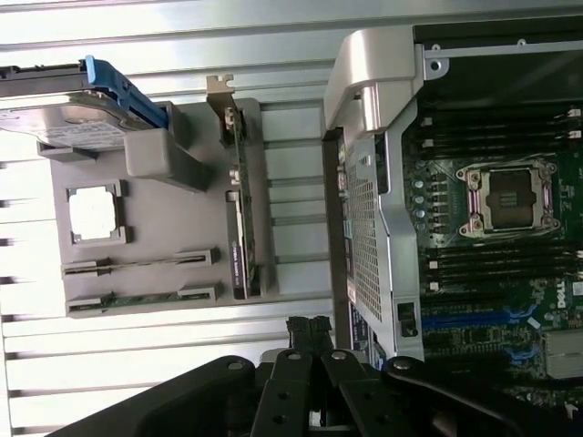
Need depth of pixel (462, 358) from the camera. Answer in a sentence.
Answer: The z-distance from the camera to pixel (462, 358) is 35.7 centimetres.
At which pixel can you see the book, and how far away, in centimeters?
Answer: I don't see a book.
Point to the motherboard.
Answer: (493, 273)
